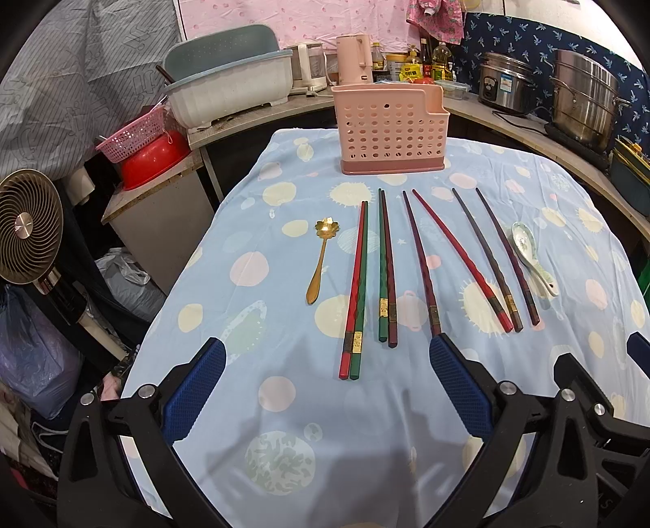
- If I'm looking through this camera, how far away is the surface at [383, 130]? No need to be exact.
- approximately 34 cm
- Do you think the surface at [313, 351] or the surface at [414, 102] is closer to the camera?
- the surface at [313, 351]
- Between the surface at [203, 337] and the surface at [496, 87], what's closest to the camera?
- the surface at [203, 337]
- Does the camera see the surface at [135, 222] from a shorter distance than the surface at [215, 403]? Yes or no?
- no
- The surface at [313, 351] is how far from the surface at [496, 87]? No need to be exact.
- approximately 112 cm
